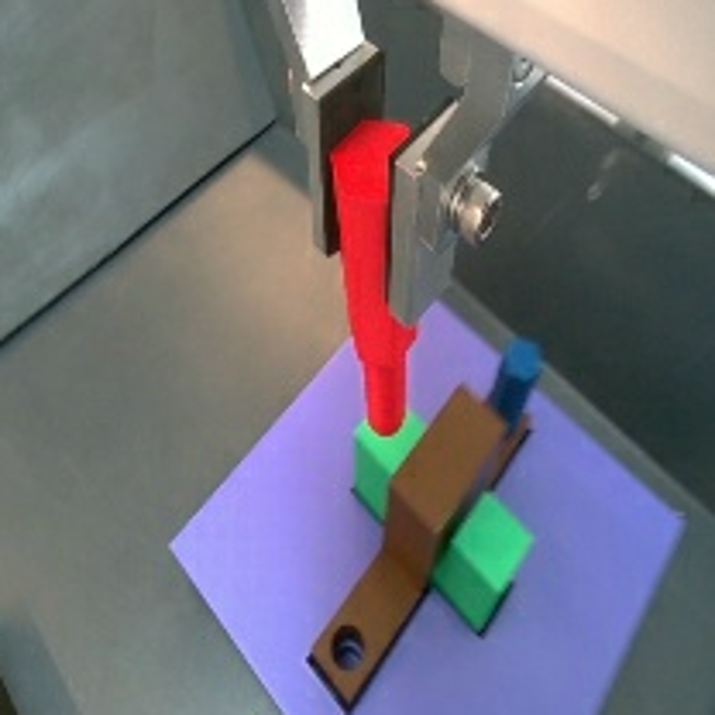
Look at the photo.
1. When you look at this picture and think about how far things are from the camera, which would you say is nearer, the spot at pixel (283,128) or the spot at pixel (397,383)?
The spot at pixel (397,383).
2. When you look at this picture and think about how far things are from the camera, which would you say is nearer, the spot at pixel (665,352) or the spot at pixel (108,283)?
The spot at pixel (665,352).
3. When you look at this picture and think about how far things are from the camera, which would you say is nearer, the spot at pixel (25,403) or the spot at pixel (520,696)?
The spot at pixel (520,696).
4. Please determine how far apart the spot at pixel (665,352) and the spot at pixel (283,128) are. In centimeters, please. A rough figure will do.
40 centimetres.
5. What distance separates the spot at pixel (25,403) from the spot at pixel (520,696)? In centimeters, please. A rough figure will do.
40 centimetres.
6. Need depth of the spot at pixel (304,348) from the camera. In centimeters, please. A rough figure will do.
46 centimetres.
